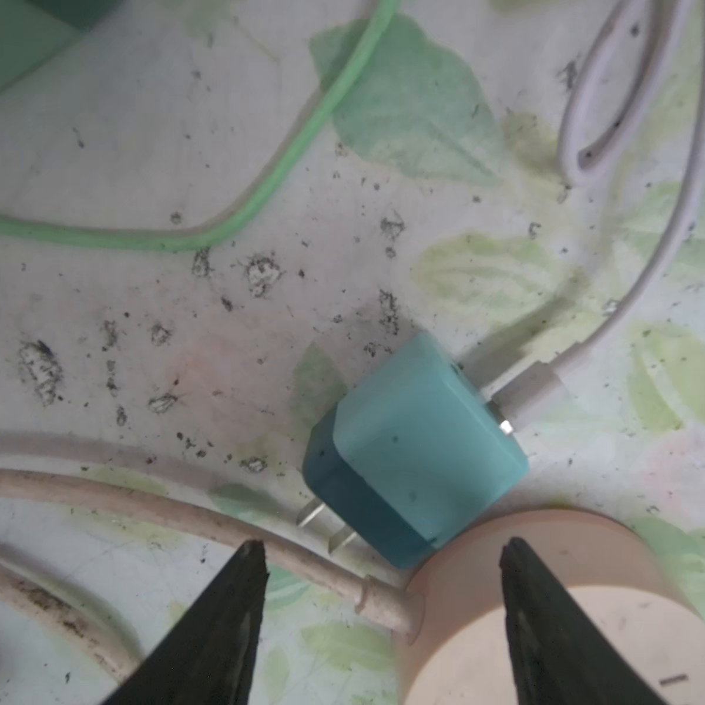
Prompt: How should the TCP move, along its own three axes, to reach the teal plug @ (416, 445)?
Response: 0.3 in right, 0.9 in up, 0.5 in forward

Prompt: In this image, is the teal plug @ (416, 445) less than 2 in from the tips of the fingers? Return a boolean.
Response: True

